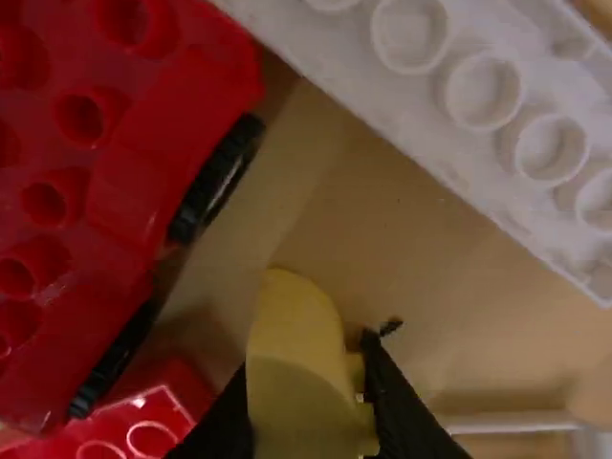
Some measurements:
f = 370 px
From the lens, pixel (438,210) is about 0.08 meters away.
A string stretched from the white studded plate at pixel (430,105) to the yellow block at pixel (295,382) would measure 0.05 meters.
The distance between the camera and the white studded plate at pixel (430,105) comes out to 0.07 meters.
